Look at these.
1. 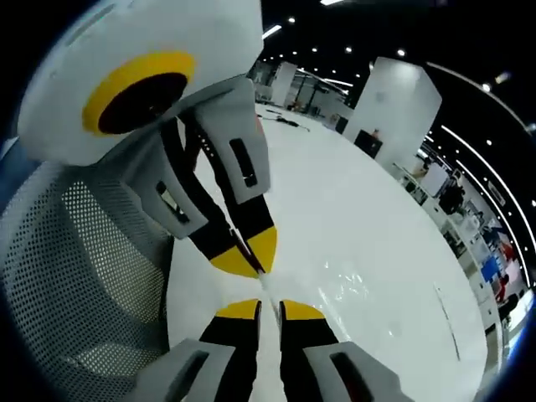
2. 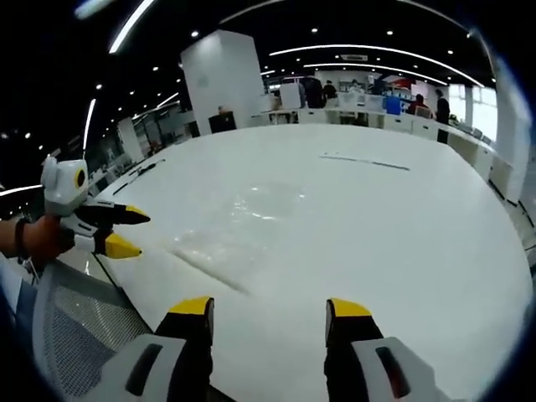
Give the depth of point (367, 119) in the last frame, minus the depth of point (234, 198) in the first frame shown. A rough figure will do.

2923 mm.

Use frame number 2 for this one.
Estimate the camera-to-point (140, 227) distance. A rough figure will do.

369 mm.

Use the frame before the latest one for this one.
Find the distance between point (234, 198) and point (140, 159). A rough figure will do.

58 mm.

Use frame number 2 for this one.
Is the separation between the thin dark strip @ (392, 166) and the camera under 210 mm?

No.

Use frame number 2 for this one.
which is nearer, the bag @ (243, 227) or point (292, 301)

Point (292, 301).

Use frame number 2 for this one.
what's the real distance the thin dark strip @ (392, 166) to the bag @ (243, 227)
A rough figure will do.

444 mm.

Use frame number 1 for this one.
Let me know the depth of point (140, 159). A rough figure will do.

65 mm.

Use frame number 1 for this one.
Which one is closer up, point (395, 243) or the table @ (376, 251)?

The table @ (376, 251).

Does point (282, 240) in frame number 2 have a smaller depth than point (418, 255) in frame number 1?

Yes.

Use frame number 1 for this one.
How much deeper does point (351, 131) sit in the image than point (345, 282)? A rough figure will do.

2035 mm.

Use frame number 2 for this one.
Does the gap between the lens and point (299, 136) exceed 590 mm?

Yes.

